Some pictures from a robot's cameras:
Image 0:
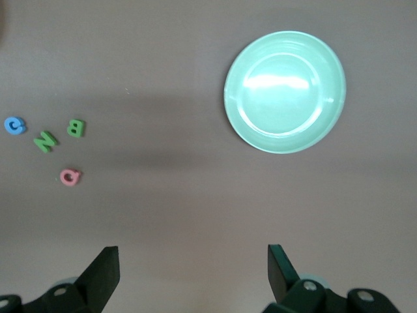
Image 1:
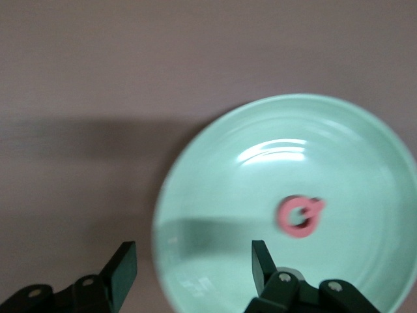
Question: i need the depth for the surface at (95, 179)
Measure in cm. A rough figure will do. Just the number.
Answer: 19

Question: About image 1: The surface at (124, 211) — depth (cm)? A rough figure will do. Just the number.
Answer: 19

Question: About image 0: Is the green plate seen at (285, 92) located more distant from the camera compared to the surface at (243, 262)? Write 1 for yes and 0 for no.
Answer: 0

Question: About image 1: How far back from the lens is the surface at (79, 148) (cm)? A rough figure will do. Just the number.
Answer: 18

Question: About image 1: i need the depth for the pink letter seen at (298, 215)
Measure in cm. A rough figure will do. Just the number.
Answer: 20

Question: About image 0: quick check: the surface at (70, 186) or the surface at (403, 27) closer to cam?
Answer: surface at (403, 27)

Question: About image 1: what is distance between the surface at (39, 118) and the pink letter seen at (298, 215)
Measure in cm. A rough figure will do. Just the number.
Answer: 21

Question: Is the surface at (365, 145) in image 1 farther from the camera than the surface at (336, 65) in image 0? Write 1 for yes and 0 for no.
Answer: 0

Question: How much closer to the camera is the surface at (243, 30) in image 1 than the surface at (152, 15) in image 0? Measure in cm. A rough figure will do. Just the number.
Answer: 22

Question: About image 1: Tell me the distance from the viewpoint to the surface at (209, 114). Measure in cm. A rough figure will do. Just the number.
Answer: 19

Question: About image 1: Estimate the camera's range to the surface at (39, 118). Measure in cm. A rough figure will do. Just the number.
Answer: 18

